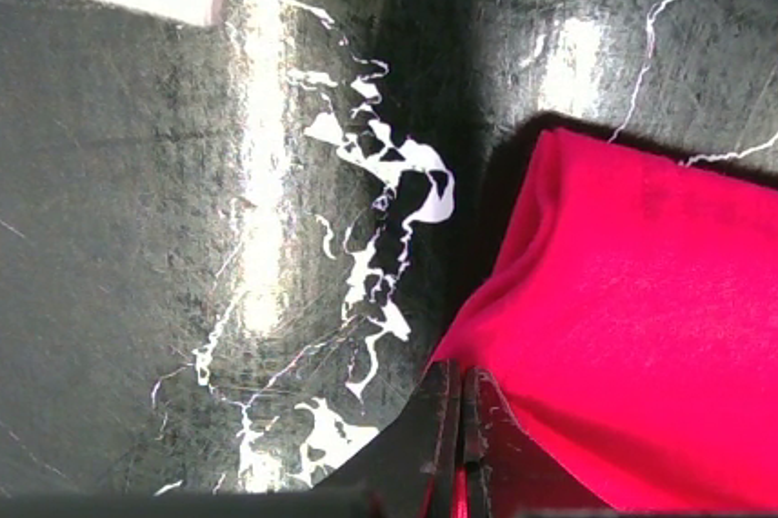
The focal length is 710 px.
For the next grasp on the red cloth at [711, 340], shift left or shift right?
Answer: Right
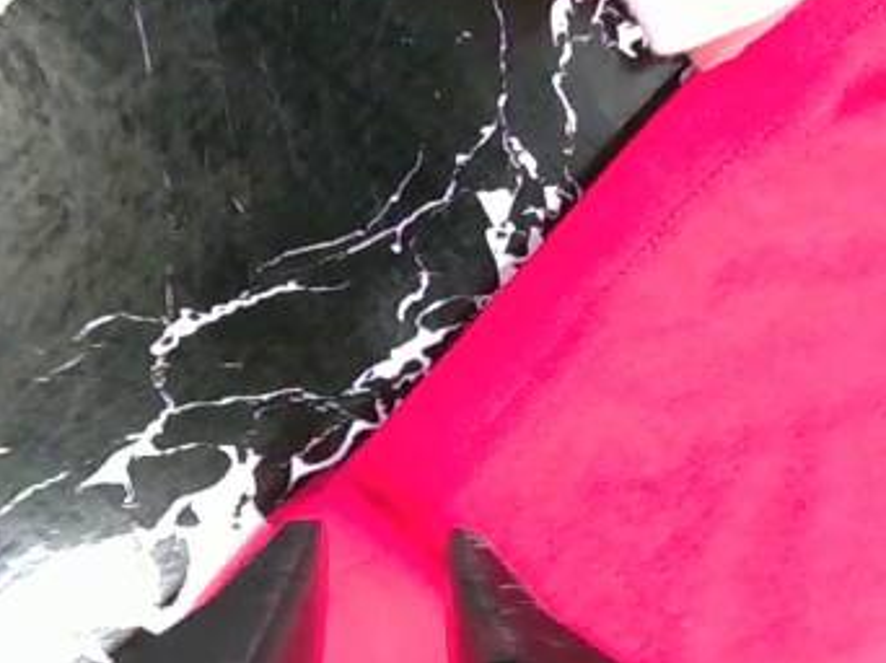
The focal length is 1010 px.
For the next grasp on the red cloth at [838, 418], shift left or shift right?
Answer: Right
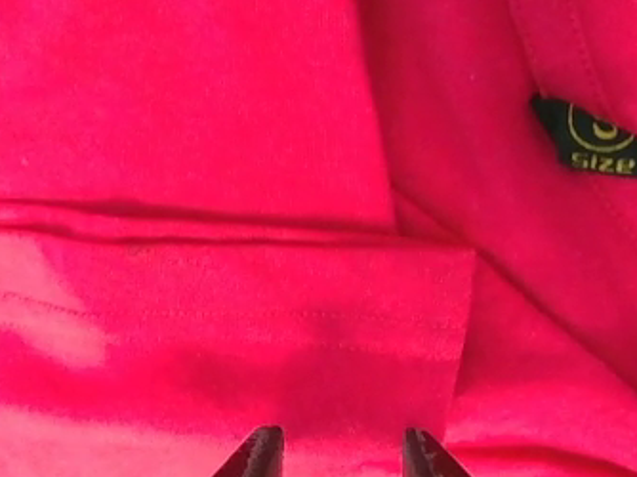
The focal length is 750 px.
For the next grasp on the black label, shift left or shift right?
Answer: Right
